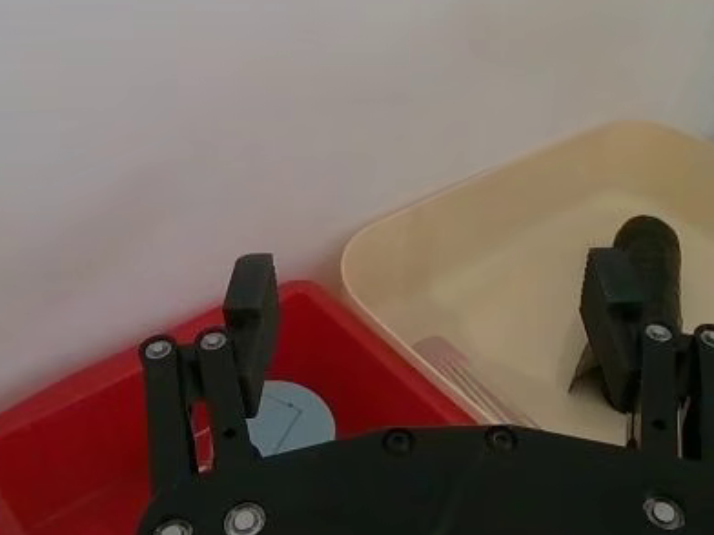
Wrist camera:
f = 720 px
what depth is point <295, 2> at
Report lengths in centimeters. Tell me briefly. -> Maybe 31.0 cm.
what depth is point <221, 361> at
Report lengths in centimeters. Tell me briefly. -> Maybe 14.9 cm.
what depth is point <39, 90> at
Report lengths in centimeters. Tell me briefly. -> Maybe 25.2 cm.
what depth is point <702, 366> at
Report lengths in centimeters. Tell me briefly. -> Maybe 13.6 cm.
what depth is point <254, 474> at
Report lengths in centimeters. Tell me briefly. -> Maybe 11.5 cm.
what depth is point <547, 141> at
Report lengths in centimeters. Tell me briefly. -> Maybe 54.3 cm.
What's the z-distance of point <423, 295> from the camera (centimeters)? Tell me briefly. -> Close to 51.2 cm.
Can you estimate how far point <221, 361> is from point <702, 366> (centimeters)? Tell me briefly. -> Straight line: 9.5 cm.
